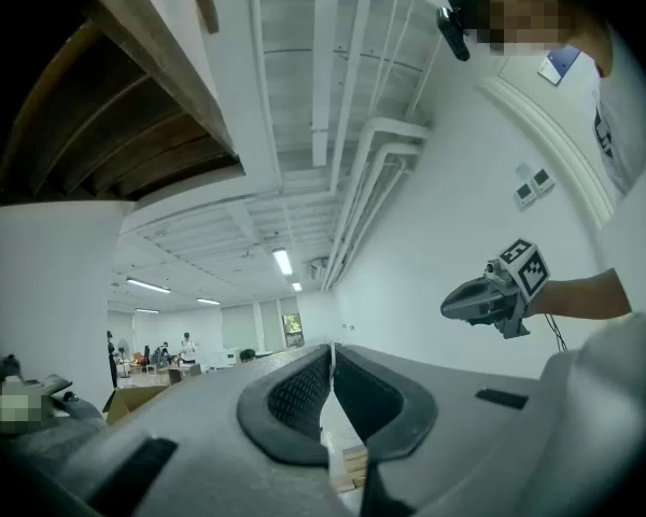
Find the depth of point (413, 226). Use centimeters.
Its depth is about 141.5 centimeters.
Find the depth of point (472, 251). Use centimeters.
Its depth is about 84.5 centimeters.
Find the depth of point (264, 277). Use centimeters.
Its depth is about 433.2 centimeters.
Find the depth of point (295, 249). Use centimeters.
Its depth is about 292.1 centimeters.
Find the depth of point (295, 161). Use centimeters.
Its depth is about 129.8 centimeters.
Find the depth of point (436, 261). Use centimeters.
Its depth is about 119.0 centimeters.
